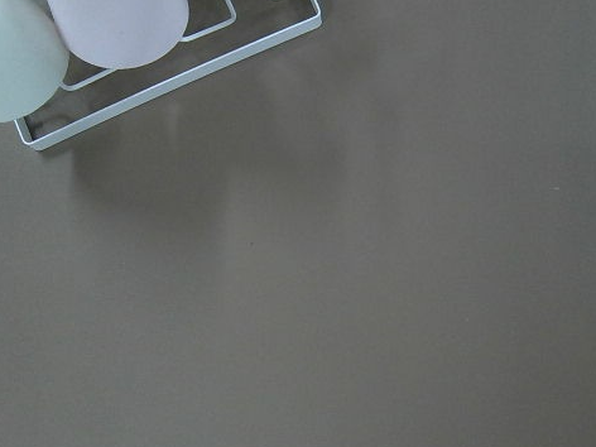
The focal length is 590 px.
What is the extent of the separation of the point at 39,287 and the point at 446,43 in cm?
33.3

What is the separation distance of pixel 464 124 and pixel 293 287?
16.5cm

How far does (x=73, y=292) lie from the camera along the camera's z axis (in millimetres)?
413

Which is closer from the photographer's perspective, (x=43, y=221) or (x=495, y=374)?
(x=495, y=374)

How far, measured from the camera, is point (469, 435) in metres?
0.372

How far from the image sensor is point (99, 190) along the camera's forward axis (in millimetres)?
425

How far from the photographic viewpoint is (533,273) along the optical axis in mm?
386

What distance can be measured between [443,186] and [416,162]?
0.026m

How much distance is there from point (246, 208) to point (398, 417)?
0.174 m

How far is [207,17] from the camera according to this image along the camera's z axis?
438 mm

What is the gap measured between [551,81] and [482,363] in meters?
0.203

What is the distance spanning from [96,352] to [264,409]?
0.121 meters

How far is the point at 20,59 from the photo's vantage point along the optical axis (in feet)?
1.063

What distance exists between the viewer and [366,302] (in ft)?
1.289

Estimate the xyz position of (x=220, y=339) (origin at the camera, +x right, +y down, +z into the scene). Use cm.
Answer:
(-5.2, 7.8, 39.8)

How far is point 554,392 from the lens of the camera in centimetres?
37.1

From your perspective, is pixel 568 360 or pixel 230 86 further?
pixel 230 86

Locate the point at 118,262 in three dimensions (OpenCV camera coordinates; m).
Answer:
(-0.124, 0.027, 0.414)

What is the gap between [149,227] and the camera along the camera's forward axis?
41.7 centimetres

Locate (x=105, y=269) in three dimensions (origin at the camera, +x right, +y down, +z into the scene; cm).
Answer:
(-13.2, 3.2, 41.4)

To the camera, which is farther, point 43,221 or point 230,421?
point 43,221
